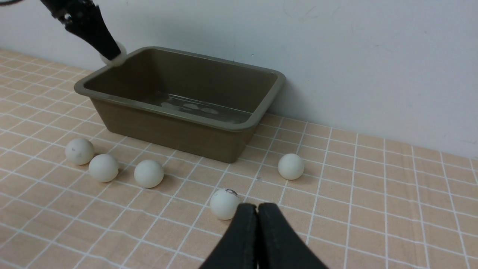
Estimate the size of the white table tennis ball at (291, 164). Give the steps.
Actual span: about 3.9 cm
Opposite edges: (291, 153), (291, 179)
Apparent span = 179 - 153 = 26 px
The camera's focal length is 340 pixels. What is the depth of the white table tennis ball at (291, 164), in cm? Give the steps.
Distance from the camera = focal length * actual span / apparent span = 340 * 3.9 / 26 = 51.0 cm
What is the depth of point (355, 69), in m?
0.59
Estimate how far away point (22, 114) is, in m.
0.63
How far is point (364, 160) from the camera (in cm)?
57.8
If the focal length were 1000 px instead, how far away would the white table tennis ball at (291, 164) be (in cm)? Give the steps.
Distance from the camera = focal length * actual span / apparent span = 1000 * 3.9 / 26 = 150.0 cm
